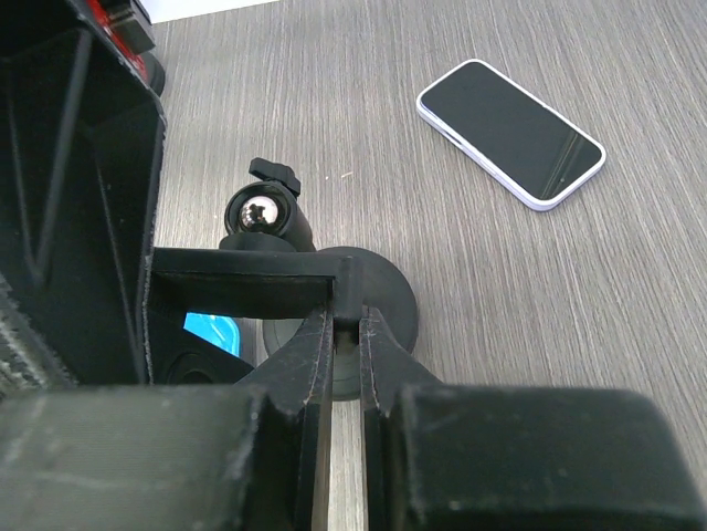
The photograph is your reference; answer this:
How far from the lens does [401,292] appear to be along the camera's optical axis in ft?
1.001

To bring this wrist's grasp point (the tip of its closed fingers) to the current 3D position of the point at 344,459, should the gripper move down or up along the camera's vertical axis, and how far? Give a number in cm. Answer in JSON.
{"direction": "down", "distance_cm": 10.9}

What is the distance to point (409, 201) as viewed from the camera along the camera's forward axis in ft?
1.150

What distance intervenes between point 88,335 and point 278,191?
0.108 metres

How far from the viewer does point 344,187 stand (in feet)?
1.199

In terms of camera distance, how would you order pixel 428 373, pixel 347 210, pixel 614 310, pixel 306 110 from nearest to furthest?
pixel 428 373 → pixel 614 310 → pixel 347 210 → pixel 306 110

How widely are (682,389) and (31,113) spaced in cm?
34.2

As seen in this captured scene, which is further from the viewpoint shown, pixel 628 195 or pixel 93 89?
pixel 628 195

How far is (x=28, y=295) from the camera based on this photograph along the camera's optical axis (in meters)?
0.064

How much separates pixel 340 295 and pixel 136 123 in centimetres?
7.1

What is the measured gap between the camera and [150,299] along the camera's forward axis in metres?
0.135

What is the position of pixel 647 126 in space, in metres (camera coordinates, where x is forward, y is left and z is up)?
(0.345, -0.236, 0.111)

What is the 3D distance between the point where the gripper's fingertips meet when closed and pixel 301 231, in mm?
45

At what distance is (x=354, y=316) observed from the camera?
0.129m

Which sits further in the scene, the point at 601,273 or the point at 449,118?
the point at 449,118

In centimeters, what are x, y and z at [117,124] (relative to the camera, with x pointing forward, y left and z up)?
(10.0, 5.6, 3.3)

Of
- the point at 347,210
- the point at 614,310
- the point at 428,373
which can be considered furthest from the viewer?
the point at 347,210

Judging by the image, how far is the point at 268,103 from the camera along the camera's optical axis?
0.417m

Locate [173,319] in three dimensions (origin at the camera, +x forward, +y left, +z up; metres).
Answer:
(0.146, 0.061, -0.018)

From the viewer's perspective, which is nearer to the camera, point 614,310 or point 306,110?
point 614,310

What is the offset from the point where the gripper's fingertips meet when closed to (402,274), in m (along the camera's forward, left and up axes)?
(0.164, -0.037, 0.011)

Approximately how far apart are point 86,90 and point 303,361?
0.075m

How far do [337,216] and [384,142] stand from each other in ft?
0.267

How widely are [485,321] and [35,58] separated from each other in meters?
0.281

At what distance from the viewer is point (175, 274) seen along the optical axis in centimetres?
13.5

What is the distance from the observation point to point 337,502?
0.273m

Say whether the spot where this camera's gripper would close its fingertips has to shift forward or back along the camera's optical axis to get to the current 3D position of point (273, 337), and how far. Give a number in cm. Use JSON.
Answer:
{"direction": "forward", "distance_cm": 15.7}
